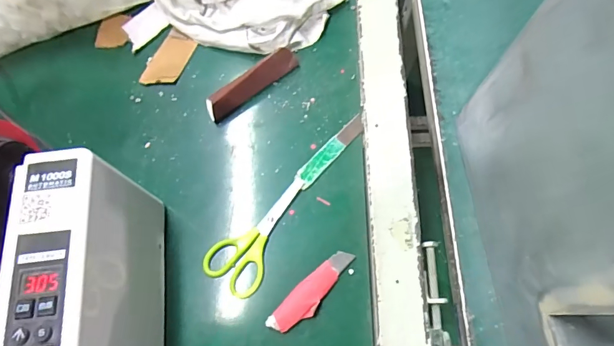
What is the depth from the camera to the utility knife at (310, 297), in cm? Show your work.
Opposite edges: (347, 252), (277, 331)
Actual size across the line of sight ≈ 10.0 cm
Size in pixels = √((347 - 277)² + (331 - 252)²) = 106 px
Focal length ≈ 400 px
Depth = focal length · actual size / size in pixels = 400 · 10.0 / 106 = 37.7 cm
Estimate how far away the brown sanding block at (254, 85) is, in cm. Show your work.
Opposite edges: (208, 113), (293, 52)
Actual size across the line of sight ≈ 11.8 cm
Size in pixels = √((293 - 208)² + (113 - 52)²) = 105 px
Depth = focal length · actual size / size in pixels = 400 · 11.8 / 105 = 45.0 cm
